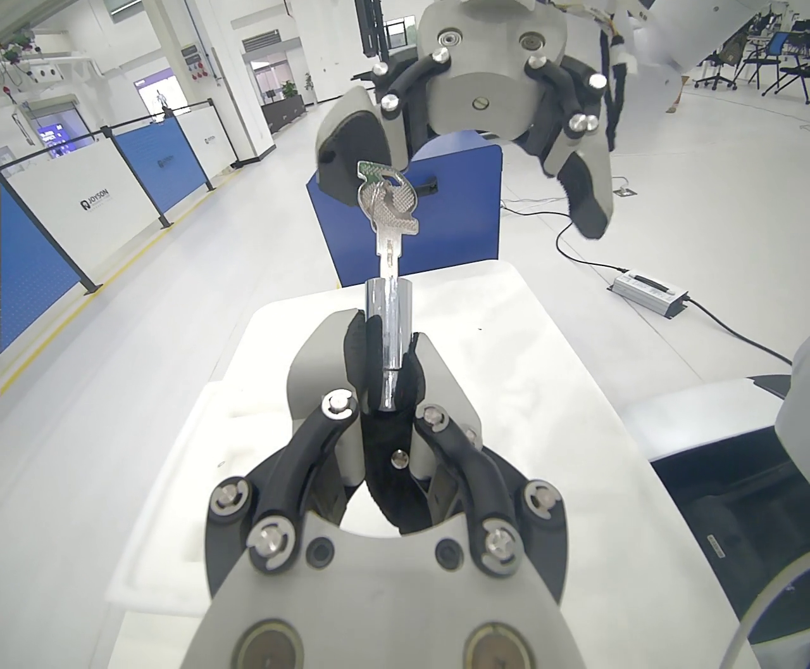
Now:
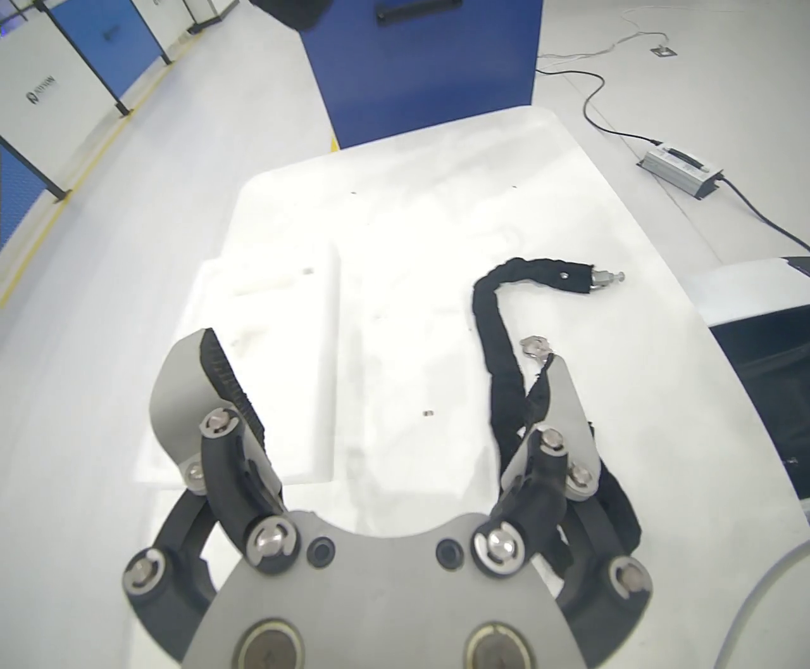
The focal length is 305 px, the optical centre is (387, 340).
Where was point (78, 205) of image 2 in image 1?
[106, 299]
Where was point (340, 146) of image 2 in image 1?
[342, 284]
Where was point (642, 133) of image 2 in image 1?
[609, 263]
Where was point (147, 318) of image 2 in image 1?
[145, 412]
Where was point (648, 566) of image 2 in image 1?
out of view
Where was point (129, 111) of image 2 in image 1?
[170, 224]
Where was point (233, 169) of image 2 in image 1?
[252, 281]
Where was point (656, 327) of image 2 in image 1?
[605, 467]
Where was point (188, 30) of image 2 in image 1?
[231, 165]
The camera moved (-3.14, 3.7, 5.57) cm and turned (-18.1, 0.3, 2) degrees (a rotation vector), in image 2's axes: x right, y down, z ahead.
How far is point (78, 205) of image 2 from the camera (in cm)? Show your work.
In image 1: (106, 299)
Lens distortion: too large to triangulate
Depth by eye ≈ 217.2 cm
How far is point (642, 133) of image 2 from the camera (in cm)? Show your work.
In image 1: (609, 263)
Lens distortion: too large to triangulate
Depth by eye ≈ 128.4 cm
